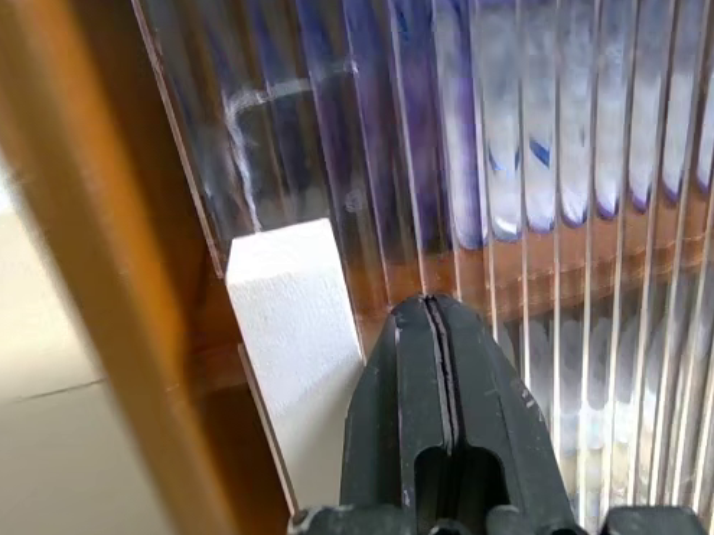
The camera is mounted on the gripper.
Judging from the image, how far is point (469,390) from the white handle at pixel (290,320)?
approx. 31 mm
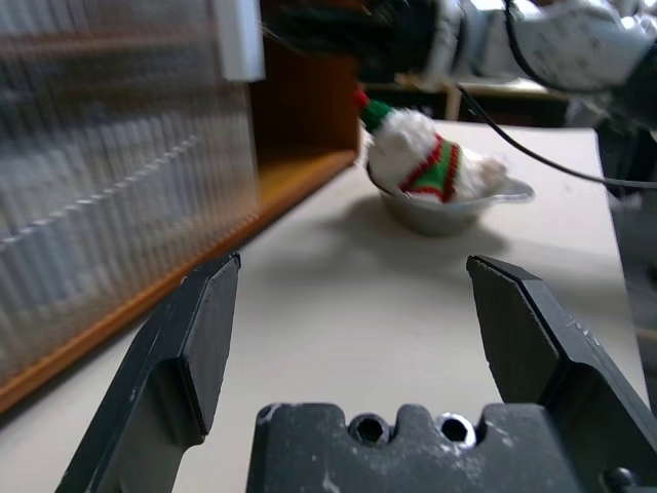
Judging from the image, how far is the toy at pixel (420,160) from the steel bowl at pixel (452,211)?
approx. 52 mm
